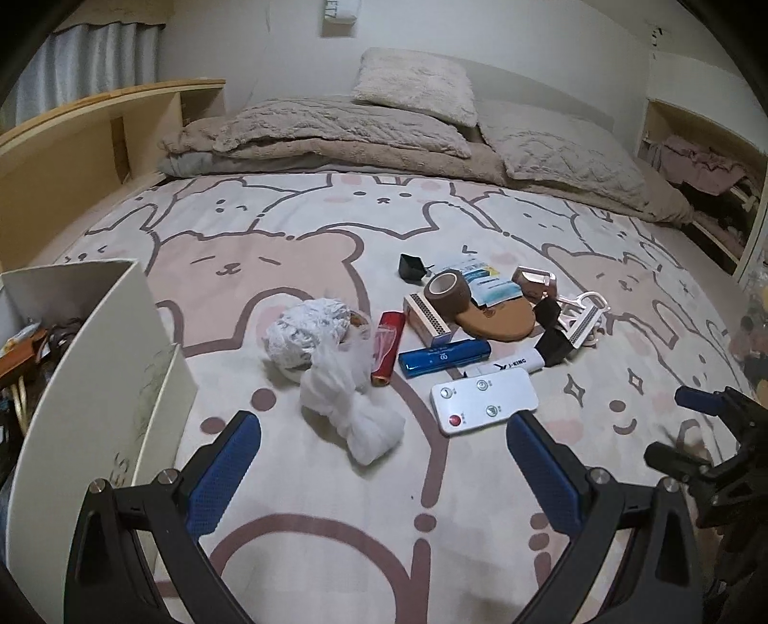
Q: is the brown tape roll at (446, 291) thinner than 3 inches across
(yes/no)
A: yes
Q: Estimate the camera's range to the brown tape roll at (446, 291). No need to be exact.
A: About 11 inches.
